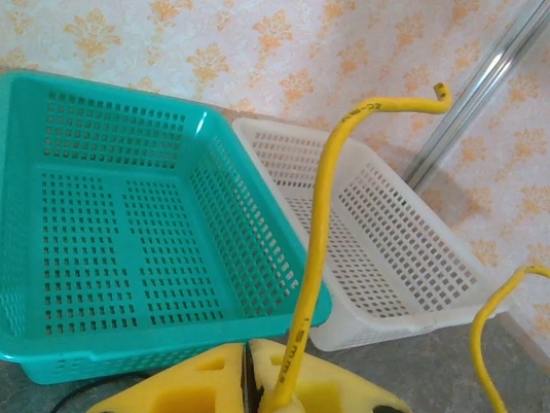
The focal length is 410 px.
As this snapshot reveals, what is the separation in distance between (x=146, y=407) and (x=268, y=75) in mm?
551

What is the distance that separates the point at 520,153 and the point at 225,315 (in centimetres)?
57.2

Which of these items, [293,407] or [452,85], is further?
[452,85]

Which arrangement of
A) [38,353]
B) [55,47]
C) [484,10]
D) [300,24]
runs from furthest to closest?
[484,10] > [300,24] > [55,47] > [38,353]

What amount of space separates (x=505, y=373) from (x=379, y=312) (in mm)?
192

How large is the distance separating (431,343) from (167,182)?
409 millimetres

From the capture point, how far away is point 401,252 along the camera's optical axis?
593mm

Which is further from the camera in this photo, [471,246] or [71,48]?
[471,246]

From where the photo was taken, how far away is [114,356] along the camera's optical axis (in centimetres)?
23.2

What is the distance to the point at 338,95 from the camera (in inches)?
25.38

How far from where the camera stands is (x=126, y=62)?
1.564 ft

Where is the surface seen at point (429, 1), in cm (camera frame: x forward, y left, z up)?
(59.7, -22.2, 29.5)

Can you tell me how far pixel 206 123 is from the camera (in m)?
0.539

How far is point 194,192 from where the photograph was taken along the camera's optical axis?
0.540 m

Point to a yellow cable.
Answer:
[317,252]

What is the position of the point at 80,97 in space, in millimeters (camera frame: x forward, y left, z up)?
(459, 227, 127)

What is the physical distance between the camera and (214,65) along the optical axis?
527 mm

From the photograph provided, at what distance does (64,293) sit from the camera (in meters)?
0.357
